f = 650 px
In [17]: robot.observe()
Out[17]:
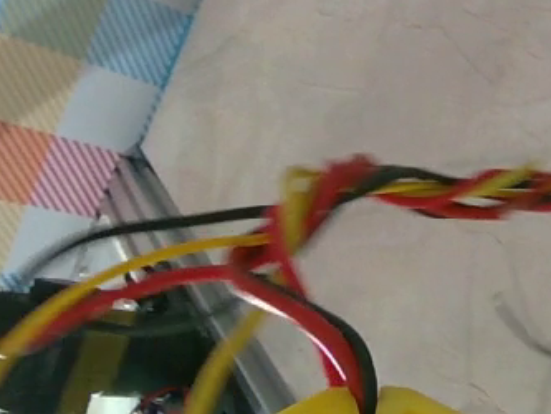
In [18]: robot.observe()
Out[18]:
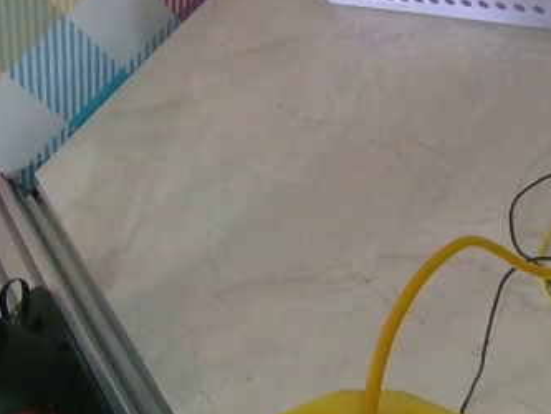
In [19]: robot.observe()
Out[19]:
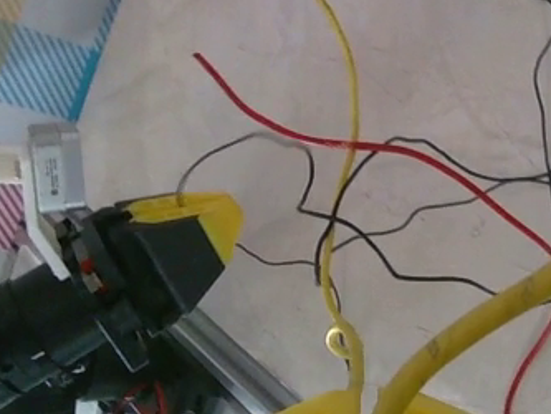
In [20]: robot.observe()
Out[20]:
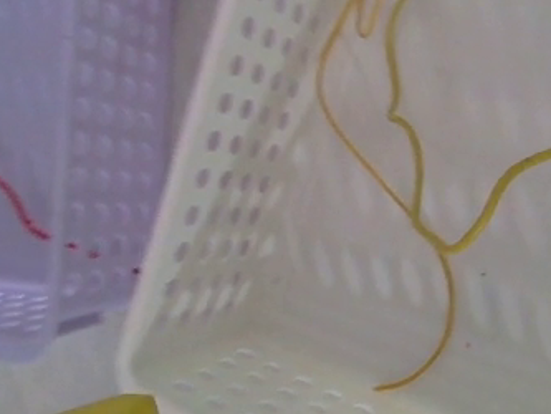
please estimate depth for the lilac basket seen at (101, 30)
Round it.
About 29 cm
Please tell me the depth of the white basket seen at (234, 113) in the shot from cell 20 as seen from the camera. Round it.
About 26 cm
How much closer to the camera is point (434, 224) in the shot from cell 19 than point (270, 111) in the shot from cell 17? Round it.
10 cm
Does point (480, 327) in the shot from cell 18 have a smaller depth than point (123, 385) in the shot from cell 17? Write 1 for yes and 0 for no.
1
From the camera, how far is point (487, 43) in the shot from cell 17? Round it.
About 33 cm
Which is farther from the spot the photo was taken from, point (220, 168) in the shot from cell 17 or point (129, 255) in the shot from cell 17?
Point (129, 255) in the shot from cell 17
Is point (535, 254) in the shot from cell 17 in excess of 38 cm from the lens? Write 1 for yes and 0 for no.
0
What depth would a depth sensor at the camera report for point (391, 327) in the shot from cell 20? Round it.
About 29 cm
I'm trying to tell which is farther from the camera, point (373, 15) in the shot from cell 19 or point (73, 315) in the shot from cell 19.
Point (373, 15) in the shot from cell 19
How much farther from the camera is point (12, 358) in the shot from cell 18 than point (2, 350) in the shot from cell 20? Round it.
19 cm
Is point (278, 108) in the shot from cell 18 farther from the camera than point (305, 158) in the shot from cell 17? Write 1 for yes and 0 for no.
1
